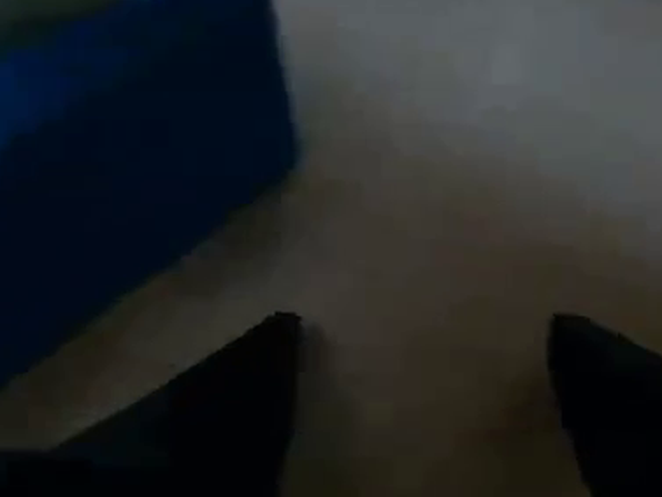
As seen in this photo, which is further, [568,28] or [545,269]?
[568,28]

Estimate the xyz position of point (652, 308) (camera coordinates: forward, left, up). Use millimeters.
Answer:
(117, -69, -13)

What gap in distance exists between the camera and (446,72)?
15.4 centimetres

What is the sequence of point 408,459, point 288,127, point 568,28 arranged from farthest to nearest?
1. point 568,28
2. point 288,127
3. point 408,459

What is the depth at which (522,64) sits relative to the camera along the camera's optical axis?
6.07 inches

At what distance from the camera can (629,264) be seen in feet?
0.402

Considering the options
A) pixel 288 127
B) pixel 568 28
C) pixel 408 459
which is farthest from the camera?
pixel 568 28

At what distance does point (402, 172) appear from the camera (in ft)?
0.456

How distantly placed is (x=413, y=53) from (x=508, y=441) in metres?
0.106

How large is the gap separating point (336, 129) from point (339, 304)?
0.049 m

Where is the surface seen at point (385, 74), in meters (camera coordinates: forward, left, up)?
(0.155, -0.015, 0.048)

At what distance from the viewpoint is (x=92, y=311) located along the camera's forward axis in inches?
4.83

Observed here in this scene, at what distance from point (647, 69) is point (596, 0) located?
30 mm

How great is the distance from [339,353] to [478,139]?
0.216ft

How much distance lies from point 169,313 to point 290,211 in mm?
36

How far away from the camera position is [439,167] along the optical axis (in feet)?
0.457

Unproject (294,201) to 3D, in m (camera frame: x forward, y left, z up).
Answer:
(0.137, 0.009, 0.011)

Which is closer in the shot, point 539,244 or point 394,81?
point 539,244

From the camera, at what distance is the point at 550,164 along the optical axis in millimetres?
137

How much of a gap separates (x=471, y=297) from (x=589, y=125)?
0.060 metres

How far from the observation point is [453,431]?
4.25 inches

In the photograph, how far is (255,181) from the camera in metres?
0.132

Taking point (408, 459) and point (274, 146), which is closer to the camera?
point (408, 459)
